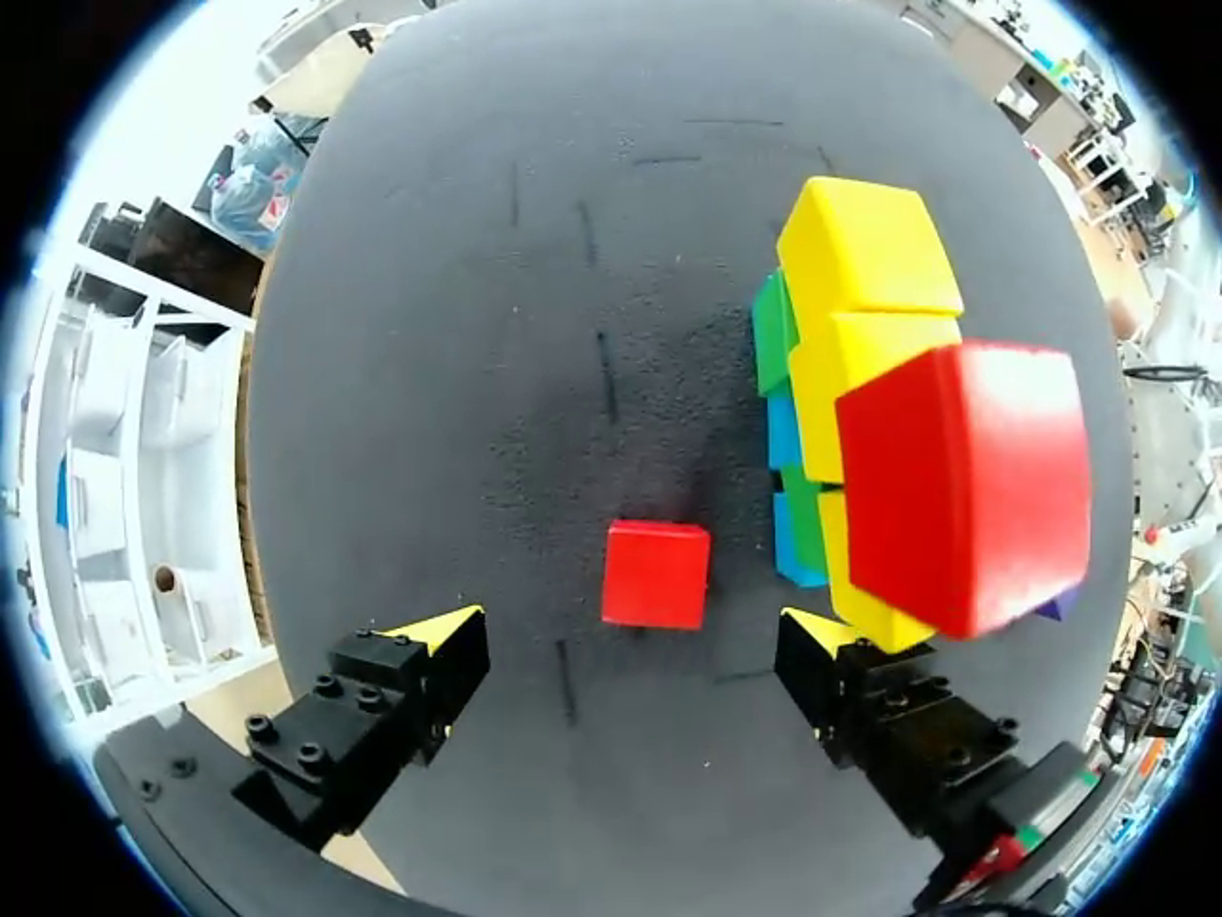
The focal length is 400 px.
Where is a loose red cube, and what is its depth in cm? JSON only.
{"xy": [653, 575], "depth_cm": 11.8}
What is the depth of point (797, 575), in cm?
12.0
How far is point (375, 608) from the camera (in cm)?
15.0
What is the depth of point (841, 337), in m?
0.06
